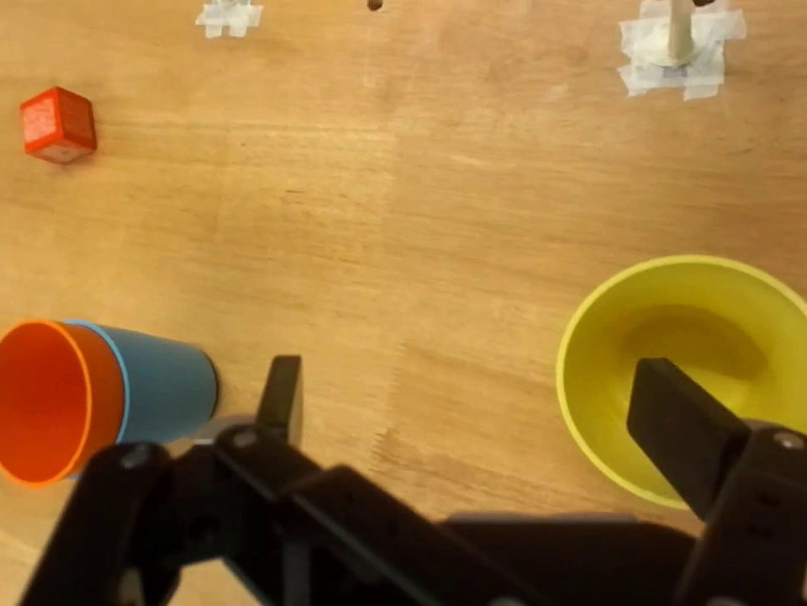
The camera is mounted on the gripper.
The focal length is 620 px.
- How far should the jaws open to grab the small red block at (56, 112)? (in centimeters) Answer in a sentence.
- The span of the small red block at (56, 112) from edge to edge is 4.4cm.
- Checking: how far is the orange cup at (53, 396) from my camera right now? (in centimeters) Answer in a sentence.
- The camera is separated from the orange cup at (53, 396) by 33.1cm.
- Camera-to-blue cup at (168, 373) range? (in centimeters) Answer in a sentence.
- The camera depth at the blue cup at (168, 373) is 32.2cm.
